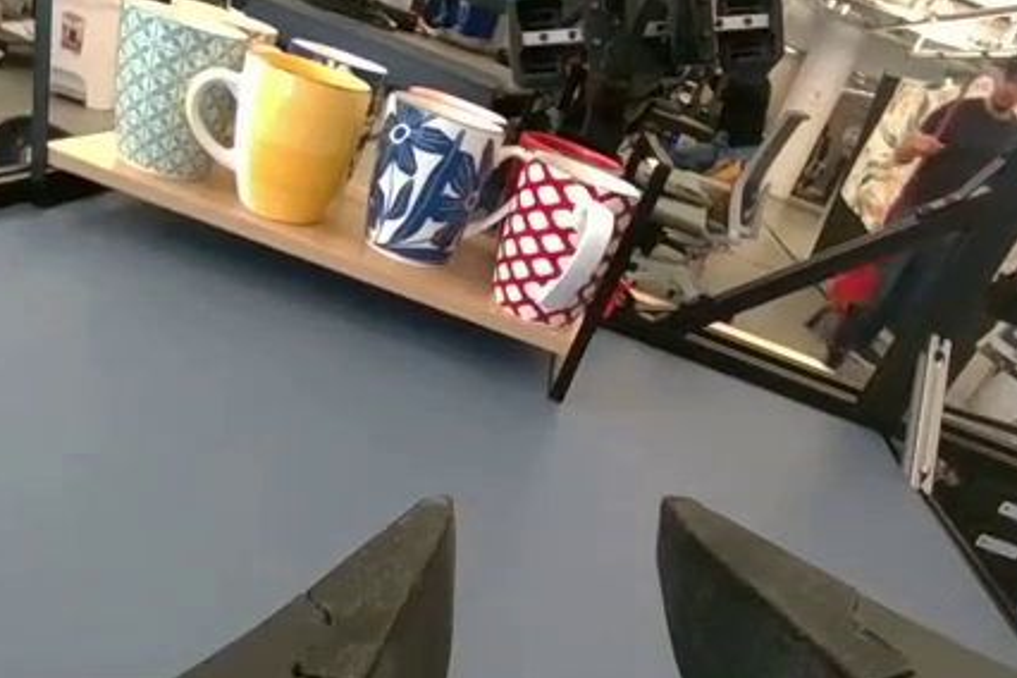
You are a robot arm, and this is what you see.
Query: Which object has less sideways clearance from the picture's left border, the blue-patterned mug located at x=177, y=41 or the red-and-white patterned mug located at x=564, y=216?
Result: the blue-patterned mug
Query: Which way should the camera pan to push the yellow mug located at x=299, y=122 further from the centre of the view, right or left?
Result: right
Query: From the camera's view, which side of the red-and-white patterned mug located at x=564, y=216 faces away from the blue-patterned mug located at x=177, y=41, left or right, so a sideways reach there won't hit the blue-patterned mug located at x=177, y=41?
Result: right
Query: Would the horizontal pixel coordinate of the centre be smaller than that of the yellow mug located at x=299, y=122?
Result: no
